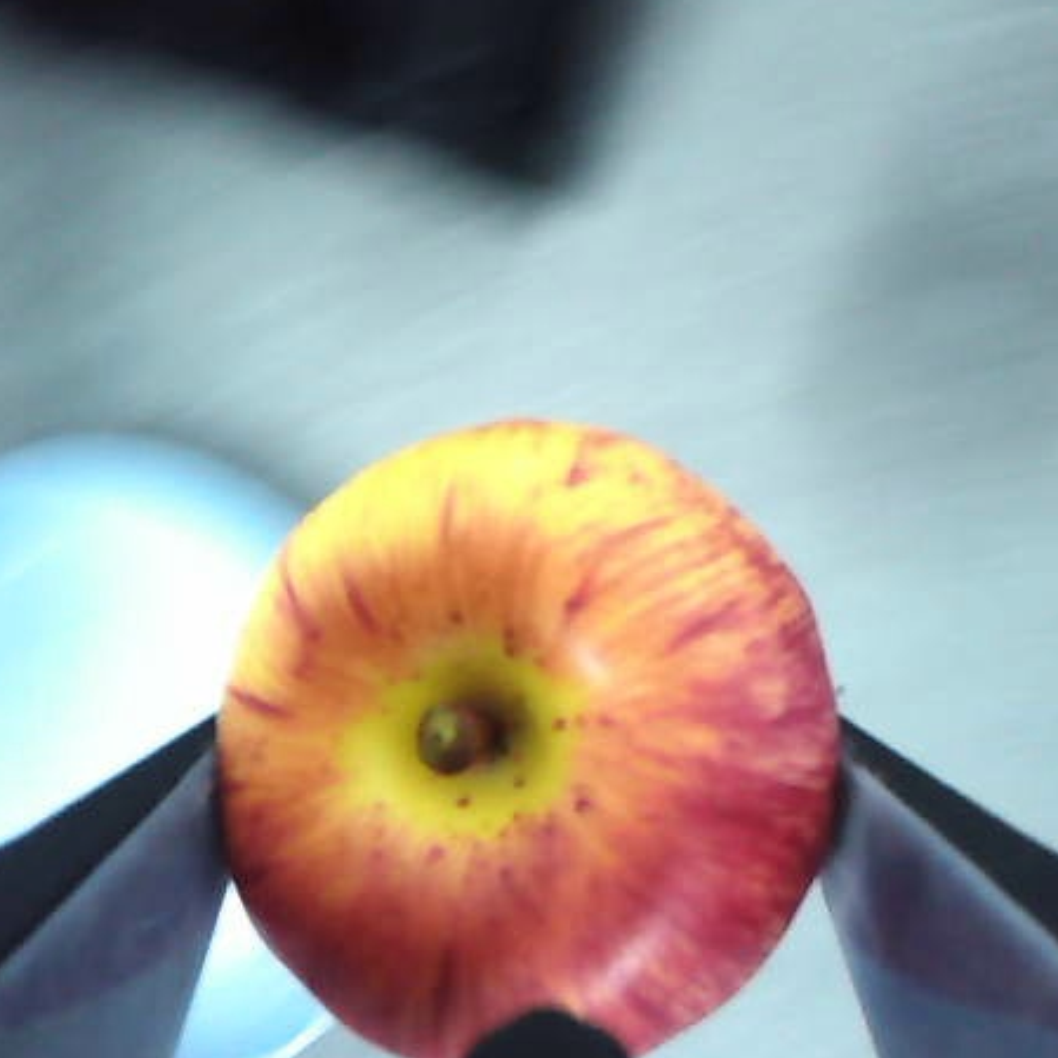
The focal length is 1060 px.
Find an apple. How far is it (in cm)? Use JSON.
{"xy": [531, 722], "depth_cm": 10.5}
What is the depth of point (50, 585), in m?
0.341
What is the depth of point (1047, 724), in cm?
27.2
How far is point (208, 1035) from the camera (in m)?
0.339
